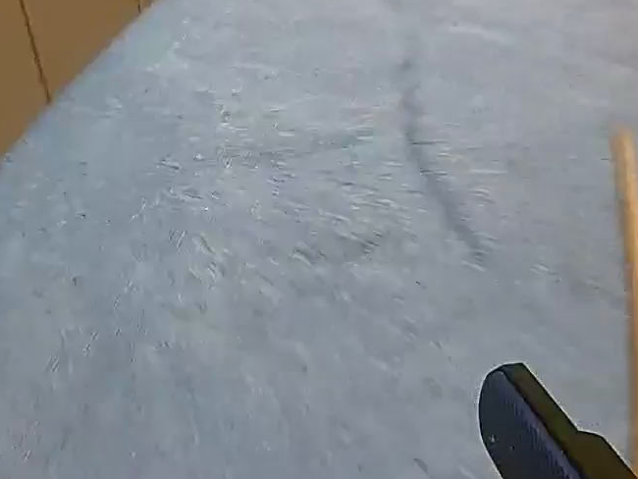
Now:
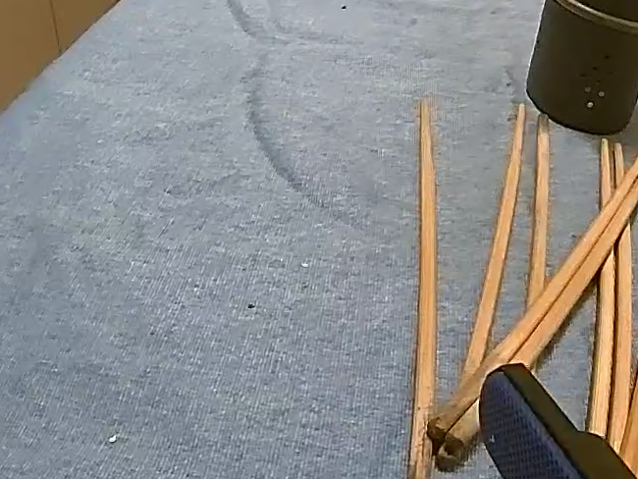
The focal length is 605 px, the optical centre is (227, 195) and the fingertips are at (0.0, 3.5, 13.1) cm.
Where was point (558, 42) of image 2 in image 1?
out of view
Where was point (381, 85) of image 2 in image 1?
[561, 100]
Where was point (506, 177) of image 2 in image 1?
out of view
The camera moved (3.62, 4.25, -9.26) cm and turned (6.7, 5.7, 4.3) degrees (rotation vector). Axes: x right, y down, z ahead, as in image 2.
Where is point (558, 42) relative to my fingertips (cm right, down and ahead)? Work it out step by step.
In image 1: out of view, so can't triangulate
Estimated depth ≈ 28.9 cm
Right of the camera ≈ 18.2 cm
Down from the camera ≈ -8.4 cm
Offset = (right, down, depth) - fingertips = (18.2, -8.4, 28.9) - (0.0, 3.5, 13.1) = (18.2, -11.9, 15.8) cm
Would the fingertips close on that exact spot? no
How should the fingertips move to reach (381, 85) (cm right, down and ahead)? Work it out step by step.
In image 1: (561, 100)
Lens distortion: too large to triangulate
Estimated depth ≈ 36.1 cm
Right of the camera ≈ 9.5 cm
Down from the camera ≈ -6.8 cm
Offset = (right, down, depth) - fingertips = (9.5, -6.8, 36.1) - (0.0, 3.5, 13.1) = (9.5, -10.3, 23.0) cm
Would the fingertips close on that exact spot? no
